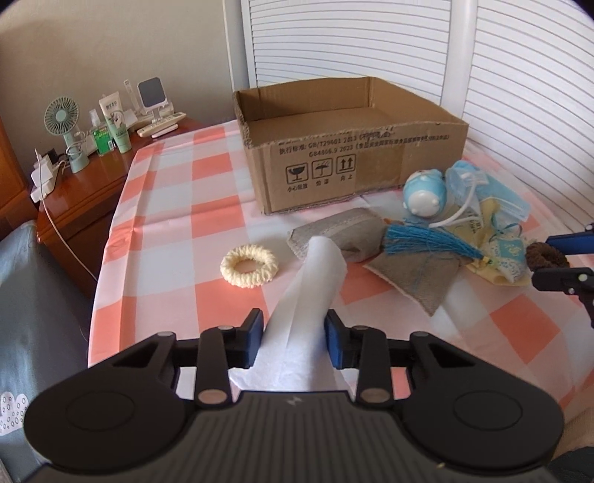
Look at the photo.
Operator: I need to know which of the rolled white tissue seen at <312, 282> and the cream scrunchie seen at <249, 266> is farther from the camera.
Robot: The cream scrunchie.
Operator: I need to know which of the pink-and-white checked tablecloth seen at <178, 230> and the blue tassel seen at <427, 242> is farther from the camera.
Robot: The pink-and-white checked tablecloth.
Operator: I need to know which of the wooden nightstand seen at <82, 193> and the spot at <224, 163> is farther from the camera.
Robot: The wooden nightstand seen at <82, 193>.
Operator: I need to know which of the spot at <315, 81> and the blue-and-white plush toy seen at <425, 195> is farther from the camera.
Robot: The spot at <315, 81>.
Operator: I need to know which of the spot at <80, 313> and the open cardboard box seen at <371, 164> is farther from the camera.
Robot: The spot at <80, 313>.
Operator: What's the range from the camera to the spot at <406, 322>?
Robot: Approx. 187 millimeters.
